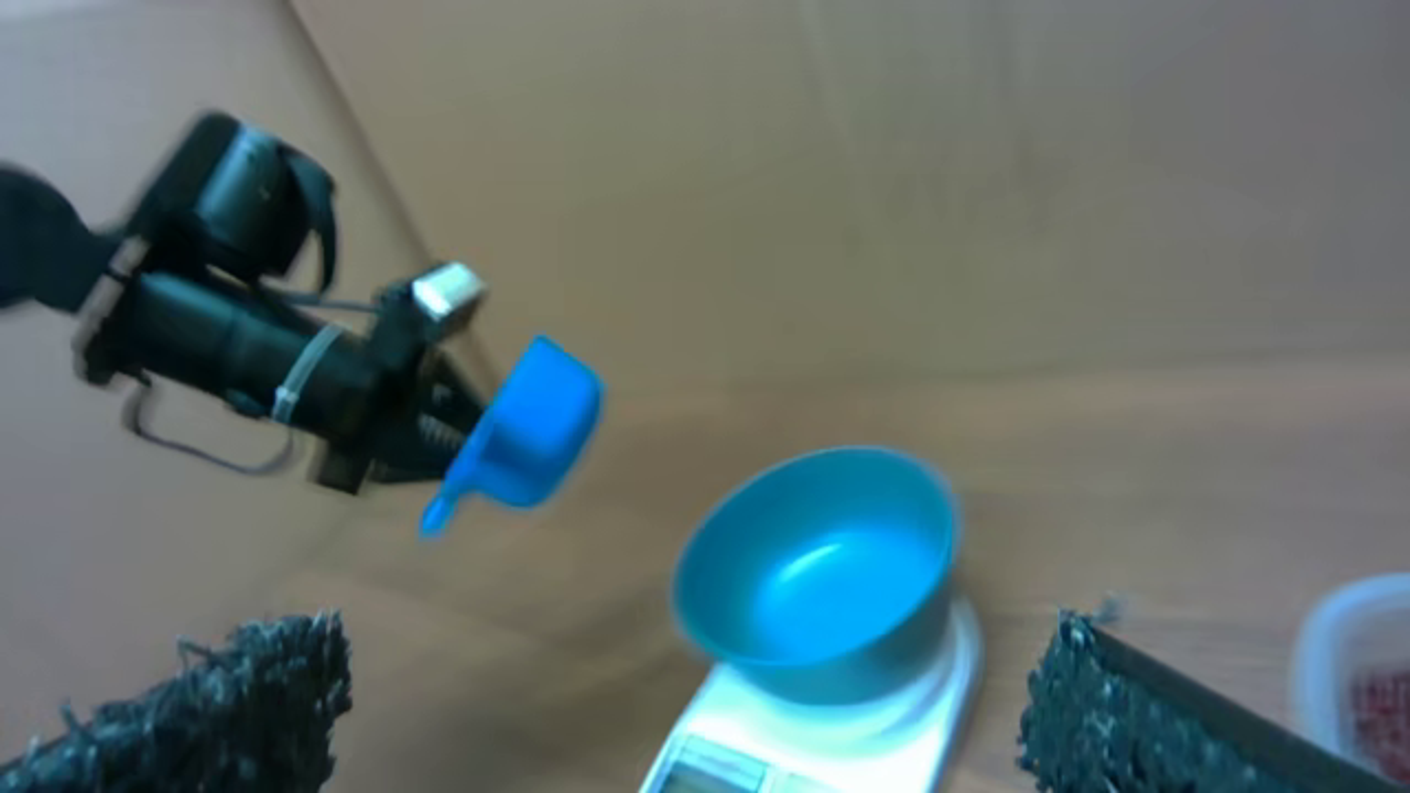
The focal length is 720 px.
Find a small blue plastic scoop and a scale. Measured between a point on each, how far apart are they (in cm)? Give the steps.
Small blue plastic scoop: at (521, 450), depth: about 33.7 cm
Scale: at (752, 745), depth: about 40.6 cm
Gap in the image plane: about 20.8 cm
Depth gap = 40.6 - 33.7 = 6.9 cm
Distance = sqrt(gap in the image plane^2 + depth gap^2) = sqrt(20.8^2 + 6.9^2) = 21.9 cm
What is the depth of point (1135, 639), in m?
0.386
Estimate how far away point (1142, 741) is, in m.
0.075
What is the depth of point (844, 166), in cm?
62.0
